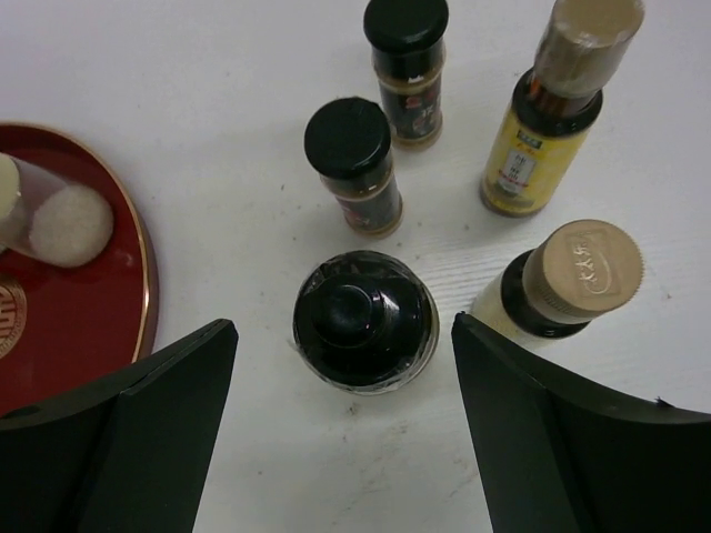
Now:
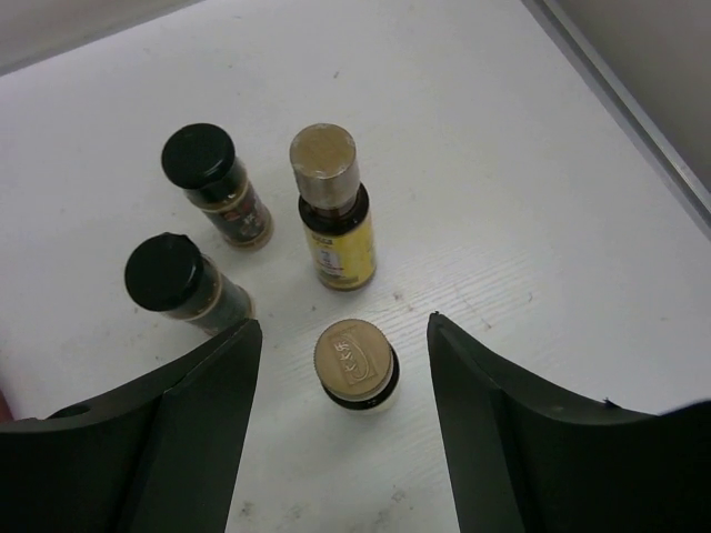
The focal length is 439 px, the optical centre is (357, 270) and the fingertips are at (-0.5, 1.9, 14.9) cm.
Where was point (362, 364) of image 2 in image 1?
[603, 276]
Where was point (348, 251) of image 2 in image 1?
[547, 163]
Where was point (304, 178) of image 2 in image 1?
[565, 43]
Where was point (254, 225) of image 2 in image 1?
[428, 122]
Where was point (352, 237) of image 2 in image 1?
[563, 145]
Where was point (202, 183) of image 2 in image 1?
[403, 49]
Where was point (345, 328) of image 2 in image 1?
[588, 229]
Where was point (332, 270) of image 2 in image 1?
[512, 185]
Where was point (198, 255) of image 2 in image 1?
[387, 129]
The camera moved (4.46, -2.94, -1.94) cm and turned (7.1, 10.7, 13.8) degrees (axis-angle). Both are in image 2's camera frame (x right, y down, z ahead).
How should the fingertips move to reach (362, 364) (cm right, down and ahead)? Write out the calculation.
Same point in image 1: (603, 276)
Lens distortion: small
Corrected for the turn = (603, 276) rotated by (-7.1, -10.7, -13.8) degrees = (506, 283)
Parallax in x = 506 - 362 = 144 px
Pixels from centre = 506 - 357 = 149 px
Depth = (focal length * move right - pixels from centre * move ahead) / parallax = (439 * 4.46 - 149 * (-1.94)) / 144 = (1957.94 - (-289.06)) / 144 = 2247 / 144 = 15.6 cm
Right of the camera = (x - centre x) * depth / focal length = (362 - 357) * 15.6 / 439 = 0.2 cm
Down from the camera = (y - centre y) * depth / focal length = (364 - 270) * 15.6 / 439 = 3.3 cm
From the fingertips = (right, down, depth) - fingertips = (0.2, 3.3, 15.6) - (-0.5, 1.9, 14.9) = (0.7, 1.4, 0.7) cm
Between the fingers? maybe
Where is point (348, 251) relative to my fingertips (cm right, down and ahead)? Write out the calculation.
Same point in image 1: (547, 163)
Lens distortion: small
Corrected for the turn = (547, 163) rotated by (-7.1, -10.7, -13.8) degrees = (431, 194)
Parallax in x = 431 - 348 = 83 px
Pixels from centre = 431 - 357 = 74 px
Depth = (focal length * move right - pixels from centre * move ahead) / parallax = (439 * 4.46 - 74 * (-1.94)) / 83 = (1957.94 - (-143.56)) / 83 = 2101.5 / 83 = 25.3 cm
Right of the camera = (x - centre x) * depth / focal length = (348 - 357) * 25.3 / 439 = -0.5 cm
Down from the camera = (y - centre y) * depth / focal length = (251 - 270) * 25.3 / 439 = -1.1 cm
From the fingertips = (right, down, depth) - fingertips = (-0.5, -1.1, 25.3) - (-0.5, 1.9, 14.9) = (0.0, -3.0, 10.4) cm
Between the fingers? no
